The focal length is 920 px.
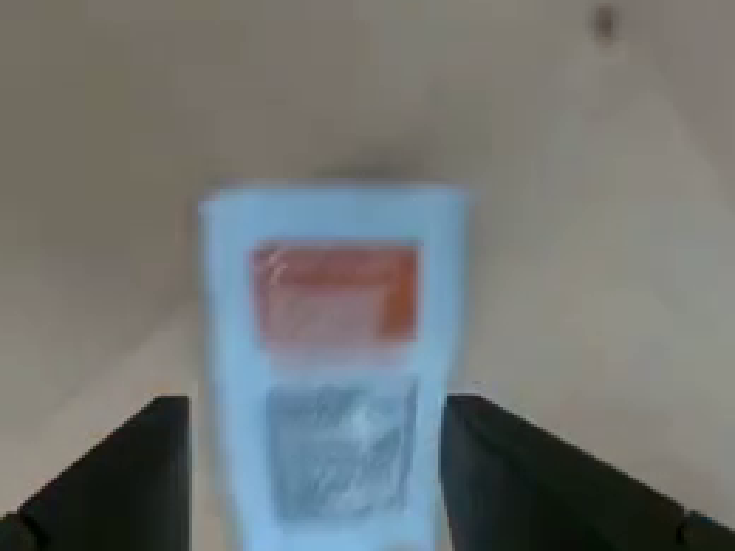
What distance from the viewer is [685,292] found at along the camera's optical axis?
13.4 cm

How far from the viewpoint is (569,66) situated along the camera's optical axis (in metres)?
0.11

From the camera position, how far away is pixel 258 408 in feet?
0.41

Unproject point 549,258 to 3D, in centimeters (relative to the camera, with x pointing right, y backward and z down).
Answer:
(2.4, -12.7, -0.2)

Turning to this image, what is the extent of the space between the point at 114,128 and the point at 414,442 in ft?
0.20

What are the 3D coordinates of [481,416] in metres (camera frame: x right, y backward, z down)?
(0.012, -0.101, 0.015)

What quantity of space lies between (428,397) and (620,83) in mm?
48

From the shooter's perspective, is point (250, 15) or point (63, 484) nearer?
point (63, 484)

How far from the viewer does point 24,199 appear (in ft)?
0.35

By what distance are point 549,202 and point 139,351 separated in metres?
0.06

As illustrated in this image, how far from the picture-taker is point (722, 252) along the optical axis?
0.13 metres

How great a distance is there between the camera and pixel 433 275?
12.3cm

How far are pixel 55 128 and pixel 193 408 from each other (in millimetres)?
45

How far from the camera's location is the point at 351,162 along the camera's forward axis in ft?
0.38

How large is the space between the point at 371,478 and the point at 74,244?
53mm

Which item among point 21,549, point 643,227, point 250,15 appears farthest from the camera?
point 643,227

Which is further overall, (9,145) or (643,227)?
(643,227)

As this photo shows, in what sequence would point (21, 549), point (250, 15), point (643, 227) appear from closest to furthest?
point (21, 549) < point (250, 15) < point (643, 227)

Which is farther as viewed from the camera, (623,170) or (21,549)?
(623,170)

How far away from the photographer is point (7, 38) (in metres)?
0.10

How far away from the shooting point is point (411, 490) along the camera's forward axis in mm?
135

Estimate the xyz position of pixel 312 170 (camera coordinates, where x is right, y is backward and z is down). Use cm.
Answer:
(-0.7, -11.4, -1.3)
